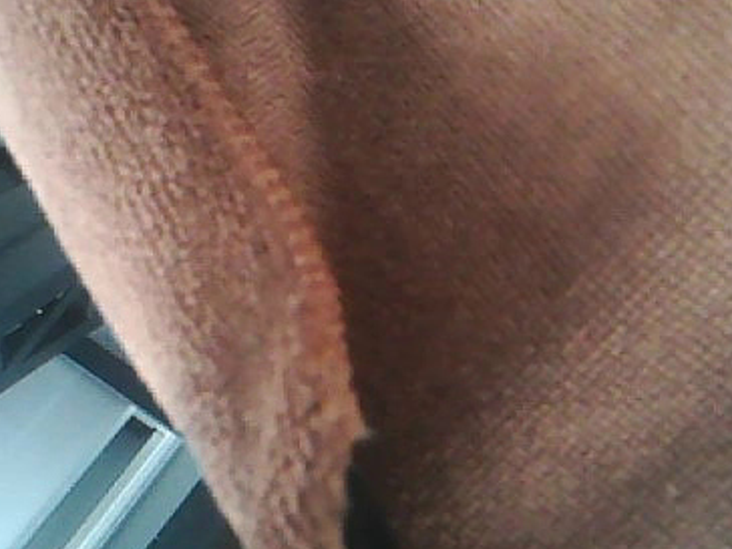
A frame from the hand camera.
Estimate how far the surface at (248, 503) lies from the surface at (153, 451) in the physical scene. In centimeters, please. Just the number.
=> 31.5
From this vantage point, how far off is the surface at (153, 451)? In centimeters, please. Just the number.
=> 40.4
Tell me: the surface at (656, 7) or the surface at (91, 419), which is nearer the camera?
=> surface at (656, 7)
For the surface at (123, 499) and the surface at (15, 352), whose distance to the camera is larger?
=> surface at (123, 499)
